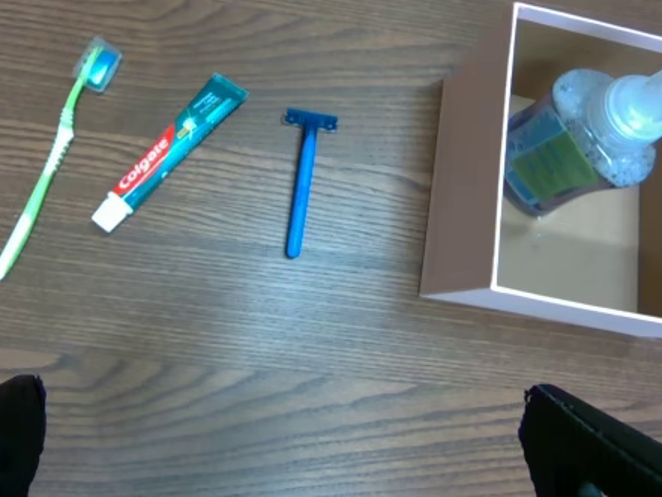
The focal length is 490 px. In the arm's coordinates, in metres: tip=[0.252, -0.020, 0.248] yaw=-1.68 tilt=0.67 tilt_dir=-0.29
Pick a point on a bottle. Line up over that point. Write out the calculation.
Bottle: at (580, 150)
Going straight down, the gripper lands at: (233, 346)
Error right in the image ≈ 0.206 m
Error up in the image ≈ 0.122 m
Image right, in the arm's axes = (cos(yaw), sin(yaw)) = (cos(-1.68), sin(-1.68)) = (-0.109, -0.994)
Image up, in the arm's axes = (-sin(yaw), cos(yaw)) = (0.994, -0.109)
Move = error right × image right + error up × image up = 0.206 × (-0.109, -0.994) + 0.122 × (0.994, -0.109) = (0.099, -0.218) m
New position = tip + move = (0.252, -0.020) + (0.099, -0.218) = (0.351, -0.238) m
Length of the move = √(0.099² + (-0.218)²) = 0.239 m
Already lined up (within 0.02 m)? 0.239 ≥ 0.02, so no
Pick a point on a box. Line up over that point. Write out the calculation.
Box: at (637, 265)
Going straight down, the gripper lands at: (233, 346)
Error right in the image ≈ 0.329 m
Error up in the image ≈ 0.066 m
Image right, in the arm's axes = (cos(yaw), sin(yaw)) = (cos(-1.68), sin(-1.68)) = (-0.109, -0.994)
Image up, in the arm's axes = (-sin(yaw), cos(yaw)) = (0.994, -0.109)
Move = error right × image right + error up × image up = 0.329 × (-0.109, -0.994) + 0.066 × (0.994, -0.109) = (0.030, -0.334) m
New position = tip + move = (0.252, -0.020) + (0.030, -0.334) = (0.282, -0.354) m
Length of the move = √(0.030² + (-0.334)²) = 0.335 m
Already lined up (within 0.02 m)? 0.335 ≥ 0.02, so no
